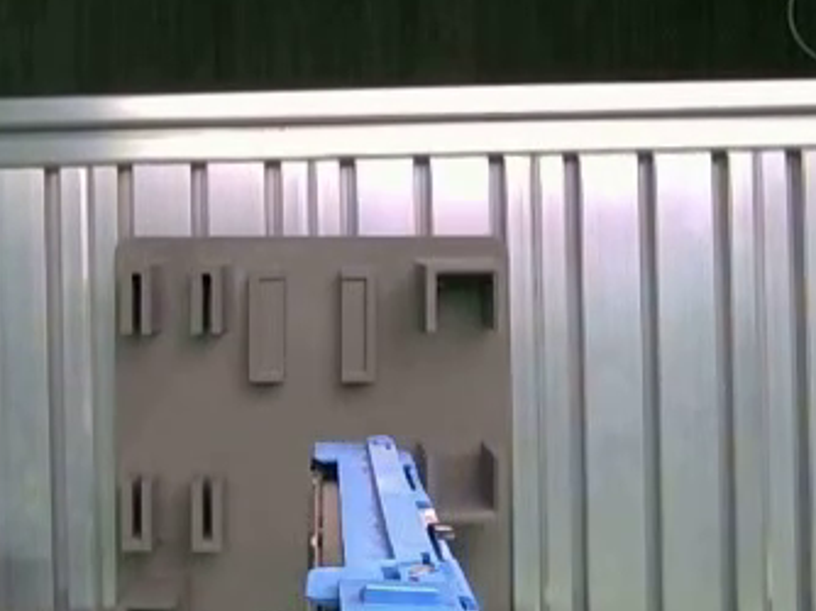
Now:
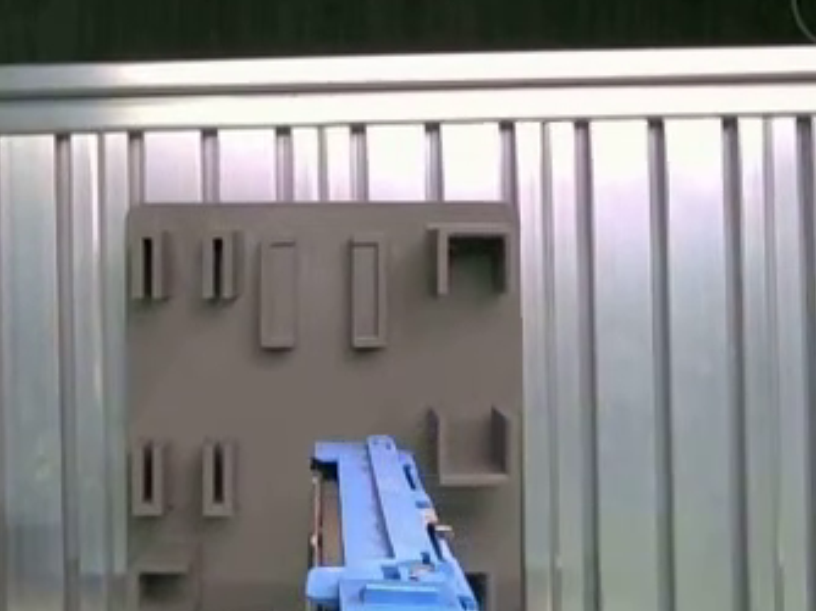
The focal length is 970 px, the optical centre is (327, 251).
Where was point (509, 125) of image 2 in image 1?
[498, 159]
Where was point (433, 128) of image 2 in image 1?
[423, 161]
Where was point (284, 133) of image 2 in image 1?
[274, 166]
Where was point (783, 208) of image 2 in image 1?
[772, 242]
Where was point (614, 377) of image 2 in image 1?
[603, 411]
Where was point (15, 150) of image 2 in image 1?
[5, 183]
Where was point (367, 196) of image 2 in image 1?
[356, 231]
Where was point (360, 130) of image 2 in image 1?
[349, 164]
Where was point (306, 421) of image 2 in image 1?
[295, 456]
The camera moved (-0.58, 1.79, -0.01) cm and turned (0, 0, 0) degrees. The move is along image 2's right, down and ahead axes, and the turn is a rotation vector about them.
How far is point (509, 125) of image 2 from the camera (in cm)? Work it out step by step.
Match in image 1: (498, 159)
Lens distortion: small
Corrected for the turn = (498, 159) rotated by (0, 0, 0) degrees = (498, 159)
Parallax in y = 159 - 125 = 34 px
Pixels from centre = 159 - 251 = -92 px
Depth = (focal length * move down - pixels from centre * move ahead) / parallax = (970 * 1.79 - (-92) * (-0.01)) / 34 = (1736.3 - 0.92) / 34 = 1735.38 / 34 = 51.0 cm
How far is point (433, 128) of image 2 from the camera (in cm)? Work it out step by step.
Match in image 1: (423, 161)
Lens distortion: small
Corrected for the turn = (423, 161) rotated by (0, 0, 0) degrees = (423, 161)
Parallax in y = 161 - 128 = 33 px
Pixels from centre = 161 - 251 = -90 px
Depth = (focal length * move down - pixels from centre * move ahead) / parallax = (970 * 1.79 - (-90) * (-0.01)) / 33 = (1736.3 - 0.9) / 33 = 1735.4 / 33 = 52.6 cm
